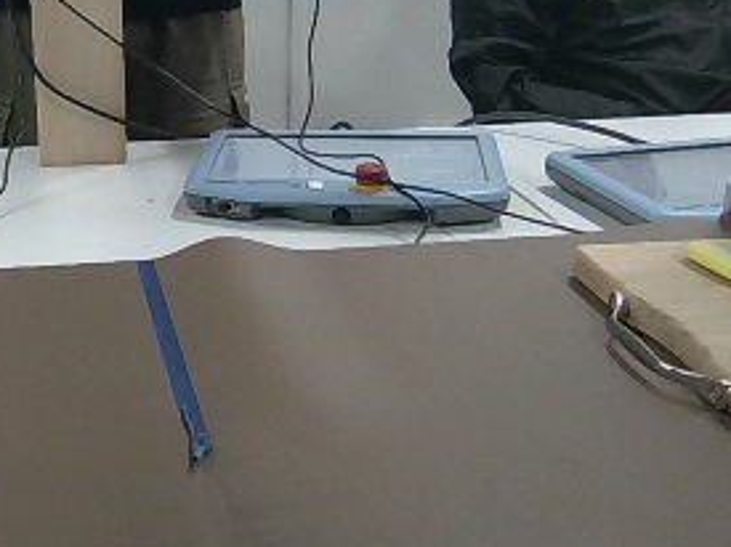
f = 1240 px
Is the point at x=647, y=144 more than 300 centimeters from where the picture was taken? (yes/no)
no
How far is the point at x=636, y=386 from where the picture was taken (centimetres)? Just the number.
59.2
camera to the point at x=293, y=375 distance pls
In centimetres, please. Just the number.
58.8
Depth estimate for the point at x=509, y=269, please. In centimetres, please. Just the number.
73.1
